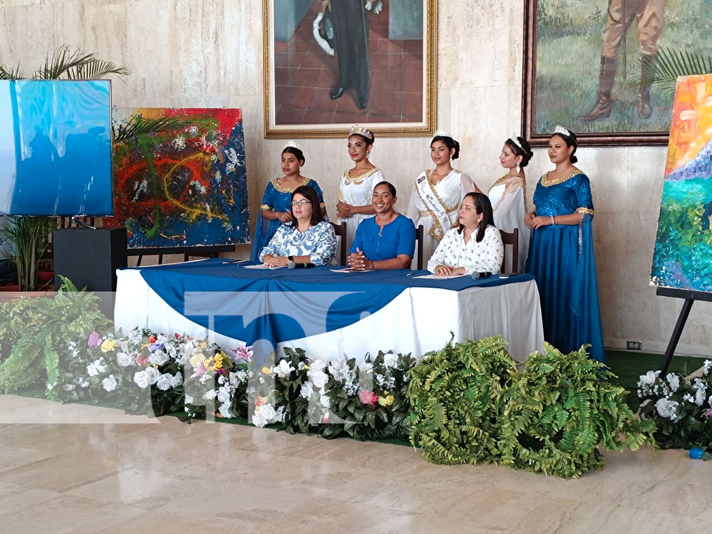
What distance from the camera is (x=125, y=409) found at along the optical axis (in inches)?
205

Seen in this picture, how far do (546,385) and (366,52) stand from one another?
4853 millimetres

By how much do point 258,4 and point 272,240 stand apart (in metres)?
3.36

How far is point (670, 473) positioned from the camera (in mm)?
4030

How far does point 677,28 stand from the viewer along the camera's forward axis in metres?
6.80

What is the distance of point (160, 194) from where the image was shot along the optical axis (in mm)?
7661

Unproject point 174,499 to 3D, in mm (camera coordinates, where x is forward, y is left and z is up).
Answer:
(3706, 763, -978)

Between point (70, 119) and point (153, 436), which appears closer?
point (153, 436)

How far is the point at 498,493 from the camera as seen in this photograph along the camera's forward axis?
378 cm

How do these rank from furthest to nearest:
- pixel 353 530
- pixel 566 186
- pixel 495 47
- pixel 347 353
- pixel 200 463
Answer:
1. pixel 495 47
2. pixel 566 186
3. pixel 347 353
4. pixel 200 463
5. pixel 353 530

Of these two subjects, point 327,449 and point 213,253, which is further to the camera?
point 213,253

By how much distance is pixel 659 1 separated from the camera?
6.84 m

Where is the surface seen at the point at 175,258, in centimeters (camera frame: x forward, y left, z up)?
(946, 193, 9)

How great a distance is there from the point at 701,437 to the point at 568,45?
391 cm

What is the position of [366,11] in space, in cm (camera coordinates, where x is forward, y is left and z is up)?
(802, -9, 234)

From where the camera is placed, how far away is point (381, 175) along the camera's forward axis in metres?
6.77

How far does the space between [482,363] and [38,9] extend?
300 inches

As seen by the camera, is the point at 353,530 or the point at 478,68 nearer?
the point at 353,530

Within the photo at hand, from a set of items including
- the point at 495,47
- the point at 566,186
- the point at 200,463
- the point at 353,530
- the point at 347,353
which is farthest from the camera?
the point at 495,47

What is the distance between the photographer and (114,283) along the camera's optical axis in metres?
6.07

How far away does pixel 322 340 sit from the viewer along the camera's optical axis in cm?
508

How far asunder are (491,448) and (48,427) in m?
2.44

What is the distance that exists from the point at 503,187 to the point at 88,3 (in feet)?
17.6
